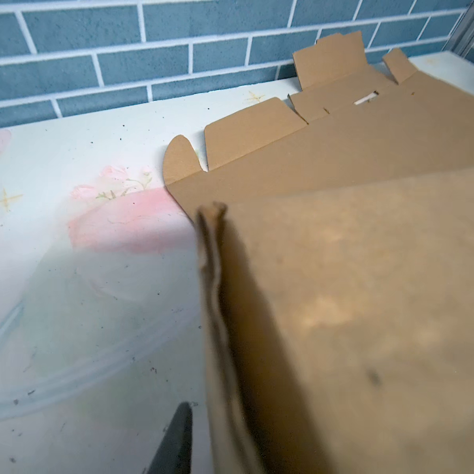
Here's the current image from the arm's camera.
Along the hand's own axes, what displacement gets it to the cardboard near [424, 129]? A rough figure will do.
right: 29 cm, then up: 7 cm, then forward: 33 cm

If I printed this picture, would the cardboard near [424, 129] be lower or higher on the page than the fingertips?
higher

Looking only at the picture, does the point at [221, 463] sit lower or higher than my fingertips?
lower

